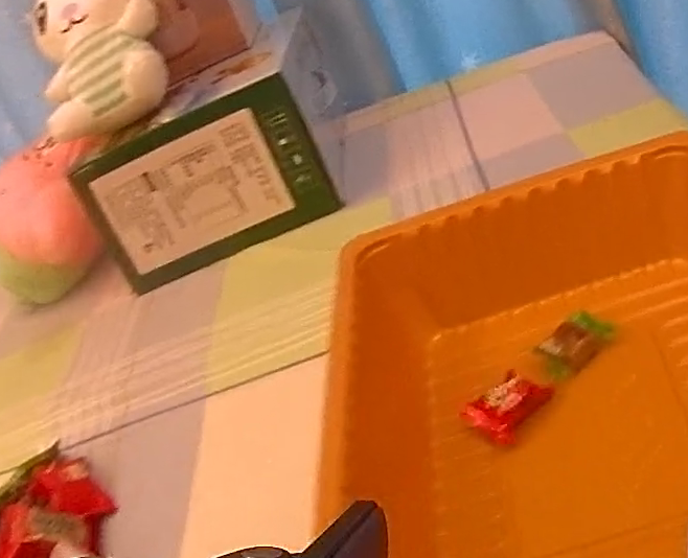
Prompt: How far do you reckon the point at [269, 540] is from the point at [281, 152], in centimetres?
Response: 33.2cm

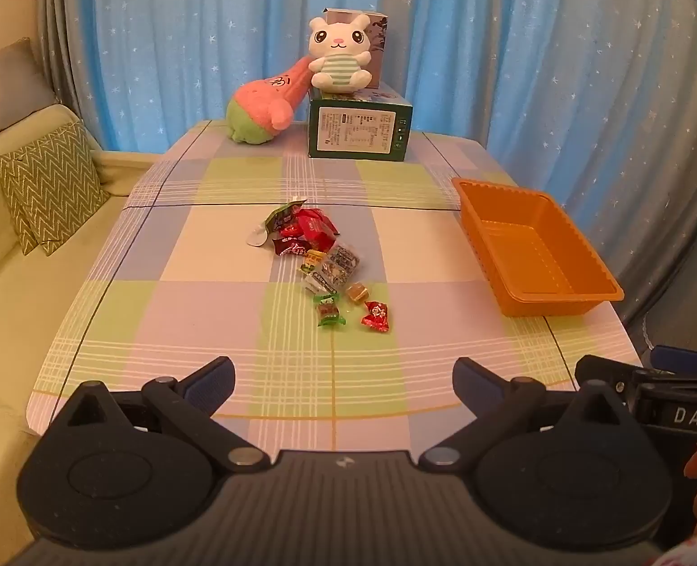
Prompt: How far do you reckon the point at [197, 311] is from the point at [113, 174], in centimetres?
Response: 112.2cm

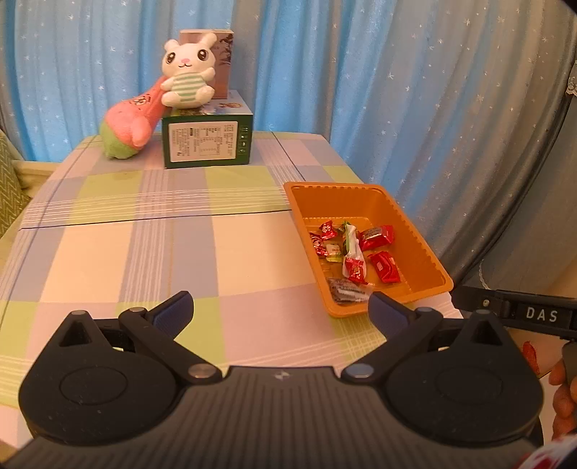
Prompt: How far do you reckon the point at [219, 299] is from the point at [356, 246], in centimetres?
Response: 24.0cm

